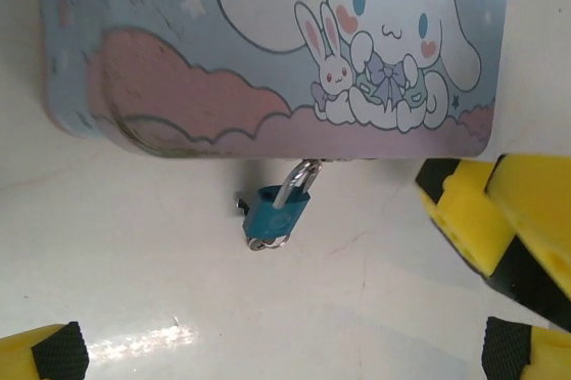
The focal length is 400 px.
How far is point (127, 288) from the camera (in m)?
0.16
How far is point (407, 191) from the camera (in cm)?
28.4
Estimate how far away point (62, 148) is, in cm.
14.1
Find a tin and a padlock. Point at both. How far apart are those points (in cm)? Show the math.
Tin: at (254, 52), depth ~ 9.8 cm
Padlock: at (277, 214), depth ~ 17.8 cm
Offset across the image ~ 4.4 cm
Depth offset = 17.8 - 9.8 = 8.0 cm
Total distance = sqrt(offset across the image**2 + depth offset**2) = sqrt(4.4**2 + 8.0**2) = 9.1 cm
